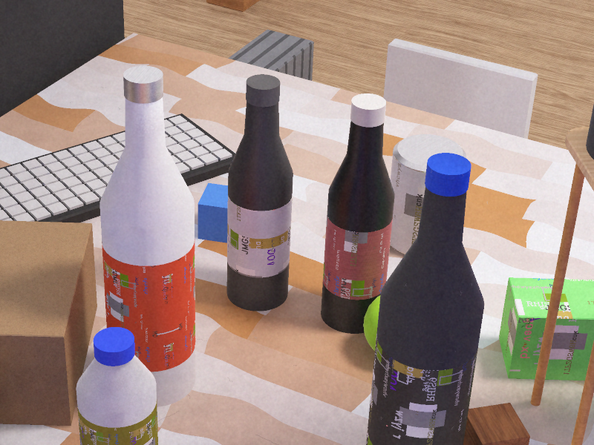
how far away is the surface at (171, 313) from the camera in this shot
101.8 centimeters.
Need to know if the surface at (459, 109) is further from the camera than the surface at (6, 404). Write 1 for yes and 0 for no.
1
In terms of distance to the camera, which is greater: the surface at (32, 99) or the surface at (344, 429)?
The surface at (32, 99).
